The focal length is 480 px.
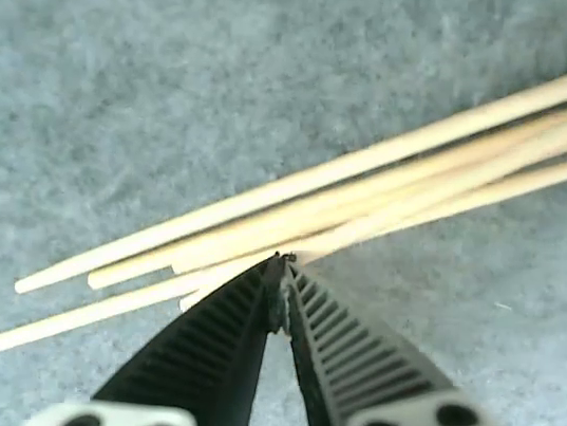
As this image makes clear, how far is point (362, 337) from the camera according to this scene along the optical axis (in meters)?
0.098

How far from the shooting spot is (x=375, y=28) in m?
0.093

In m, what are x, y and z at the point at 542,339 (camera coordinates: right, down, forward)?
(0.088, 0.043, 0.160)

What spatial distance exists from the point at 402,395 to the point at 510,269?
0.075 m

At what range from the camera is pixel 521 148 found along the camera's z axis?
10.9cm

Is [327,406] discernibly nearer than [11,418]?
Yes

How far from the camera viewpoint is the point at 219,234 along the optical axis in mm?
129

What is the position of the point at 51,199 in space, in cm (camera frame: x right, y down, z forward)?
(-5.9, -0.4, 12.4)

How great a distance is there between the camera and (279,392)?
184 mm

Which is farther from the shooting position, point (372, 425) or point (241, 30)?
point (241, 30)

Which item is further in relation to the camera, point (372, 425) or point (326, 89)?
point (326, 89)

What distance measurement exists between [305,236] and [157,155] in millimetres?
44

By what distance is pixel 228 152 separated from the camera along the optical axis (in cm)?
11.4

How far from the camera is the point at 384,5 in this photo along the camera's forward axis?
0.091 m

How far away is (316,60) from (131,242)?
0.071 metres

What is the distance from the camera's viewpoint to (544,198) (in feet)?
0.397

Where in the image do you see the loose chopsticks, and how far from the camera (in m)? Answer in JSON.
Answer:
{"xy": [385, 184], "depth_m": 0.118}

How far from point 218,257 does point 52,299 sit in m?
0.057
